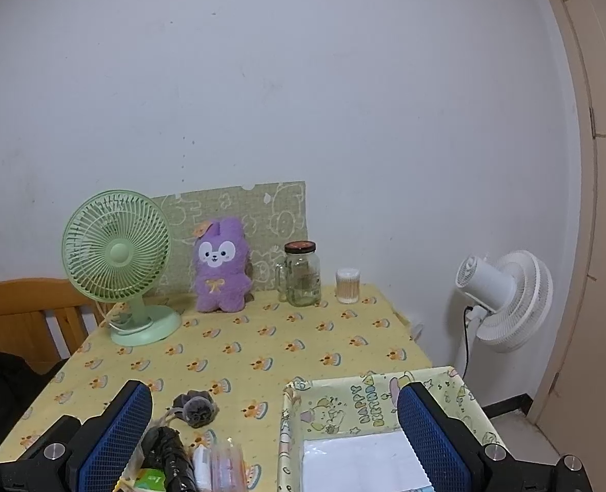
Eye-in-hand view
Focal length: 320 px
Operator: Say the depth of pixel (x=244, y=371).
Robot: It's about 48.1 cm away.
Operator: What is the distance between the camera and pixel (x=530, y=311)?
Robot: About 60.1 cm.
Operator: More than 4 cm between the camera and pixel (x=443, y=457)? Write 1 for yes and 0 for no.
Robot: 1
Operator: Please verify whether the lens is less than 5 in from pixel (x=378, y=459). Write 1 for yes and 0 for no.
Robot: 0
